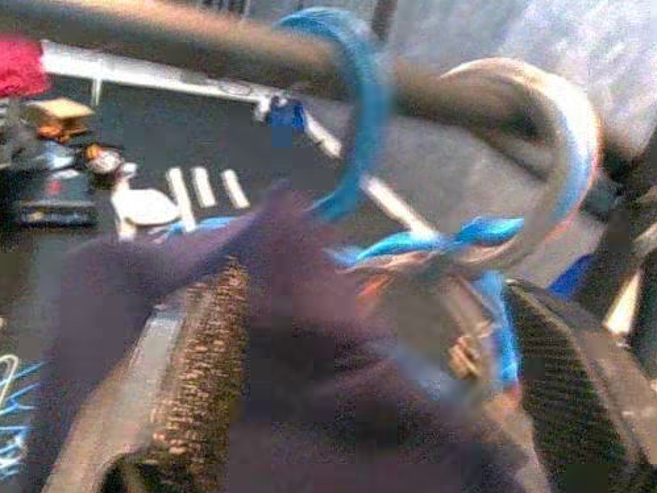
Question: Need to know the nearer one: the spot at (162, 353) or the spot at (145, 218).
Answer: spot at (162, 353)

Question: Give an estimate of the distance between the spot at (145, 218) and the spot at (170, 434). Answer in cm. A rough figure will do. Number only.
Answer: 160

Question: Camera-to-spot at (170, 434) range in cm? A rough figure will do. Number only.
Answer: 7

Question: From the camera's point of view, how much farther is the spot at (299, 38) than the spot at (240, 332) in cm? A rough figure will do. Number only.
Answer: 5

Question: I need to know: is the spot at (138, 447) nearer the camera than the spot at (578, 323) is?
Answer: yes

